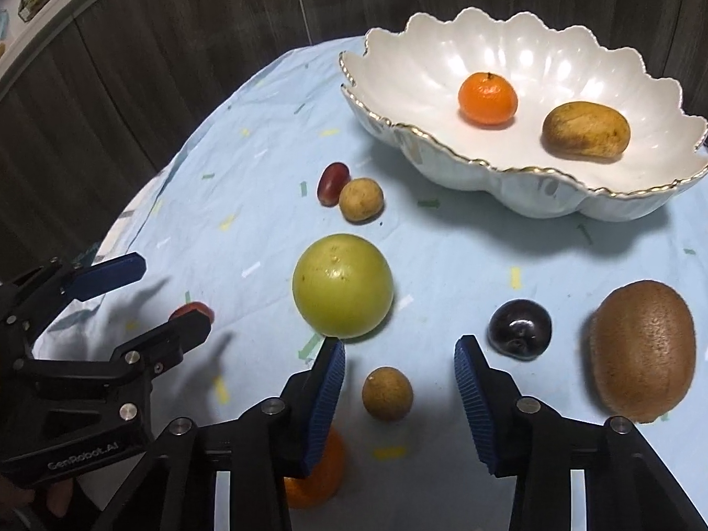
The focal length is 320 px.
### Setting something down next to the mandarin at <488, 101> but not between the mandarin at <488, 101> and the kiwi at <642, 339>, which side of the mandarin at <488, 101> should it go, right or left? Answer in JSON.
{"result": "left"}

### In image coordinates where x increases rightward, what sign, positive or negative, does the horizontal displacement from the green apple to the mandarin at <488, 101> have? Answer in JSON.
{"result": "positive"}

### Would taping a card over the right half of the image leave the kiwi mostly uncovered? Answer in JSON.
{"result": "no"}

